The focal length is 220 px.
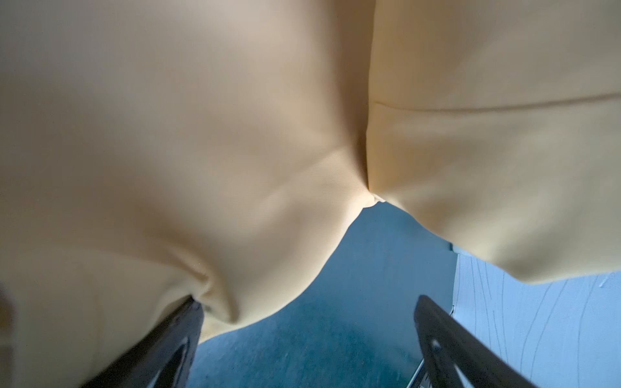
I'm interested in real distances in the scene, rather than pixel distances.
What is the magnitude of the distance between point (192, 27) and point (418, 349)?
0.465 meters

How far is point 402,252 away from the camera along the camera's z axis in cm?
26.5

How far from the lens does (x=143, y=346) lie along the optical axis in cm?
6.7

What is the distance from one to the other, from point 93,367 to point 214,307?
0.130 feet

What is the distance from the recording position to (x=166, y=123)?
8.1 cm

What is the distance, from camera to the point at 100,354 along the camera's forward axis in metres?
0.071

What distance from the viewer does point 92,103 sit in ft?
0.223

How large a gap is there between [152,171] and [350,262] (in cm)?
15.5

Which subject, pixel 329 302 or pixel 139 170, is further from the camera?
pixel 329 302

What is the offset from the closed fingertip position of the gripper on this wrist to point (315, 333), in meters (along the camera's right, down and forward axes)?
(0.007, 0.050, 0.068)

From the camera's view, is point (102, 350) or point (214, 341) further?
point (214, 341)

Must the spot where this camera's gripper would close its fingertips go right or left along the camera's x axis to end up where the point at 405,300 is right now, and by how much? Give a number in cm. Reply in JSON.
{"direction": "right", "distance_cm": 13.1}

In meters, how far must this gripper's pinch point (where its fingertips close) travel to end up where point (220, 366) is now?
0.057

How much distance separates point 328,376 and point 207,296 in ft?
0.474

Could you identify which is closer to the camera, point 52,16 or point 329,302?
point 52,16

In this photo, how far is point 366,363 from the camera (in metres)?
0.227

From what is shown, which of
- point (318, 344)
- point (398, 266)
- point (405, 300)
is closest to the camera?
point (318, 344)

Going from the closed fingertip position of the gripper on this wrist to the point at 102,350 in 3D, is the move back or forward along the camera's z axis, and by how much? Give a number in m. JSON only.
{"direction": "back", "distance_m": 0.023}

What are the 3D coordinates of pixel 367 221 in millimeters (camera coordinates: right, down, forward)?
(55, 28, 198)

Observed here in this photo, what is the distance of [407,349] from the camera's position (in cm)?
31.9

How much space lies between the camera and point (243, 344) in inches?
4.65

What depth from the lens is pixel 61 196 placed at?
0.066 m

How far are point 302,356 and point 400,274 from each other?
6.49 inches

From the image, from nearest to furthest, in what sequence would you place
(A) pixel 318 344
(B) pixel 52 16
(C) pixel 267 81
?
1. (B) pixel 52 16
2. (C) pixel 267 81
3. (A) pixel 318 344

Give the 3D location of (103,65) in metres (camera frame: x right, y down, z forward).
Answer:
(-0.064, -0.036, 0.069)

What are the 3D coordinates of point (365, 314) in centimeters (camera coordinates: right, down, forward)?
(5.8, 11.6, 21.4)
